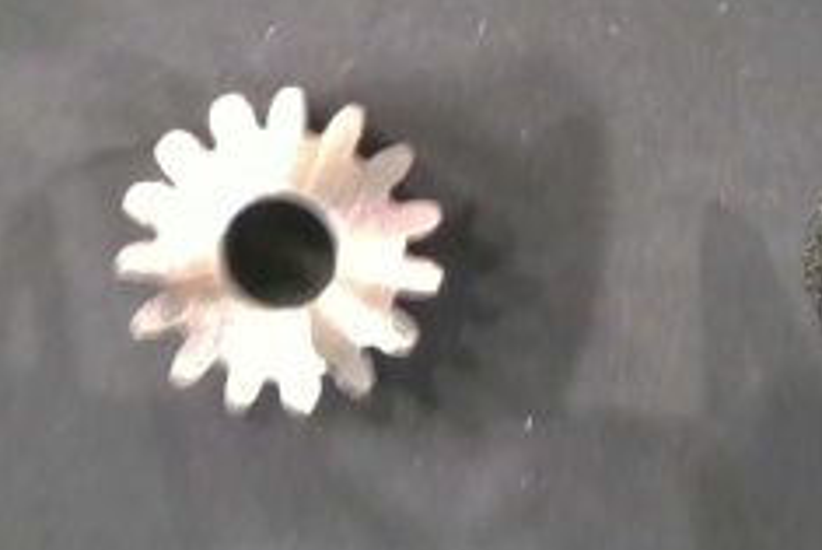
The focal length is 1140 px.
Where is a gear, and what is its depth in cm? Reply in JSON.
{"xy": [281, 267], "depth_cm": 15.9}
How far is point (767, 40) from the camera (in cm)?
16.6
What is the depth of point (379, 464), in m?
0.173
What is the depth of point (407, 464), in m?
0.173
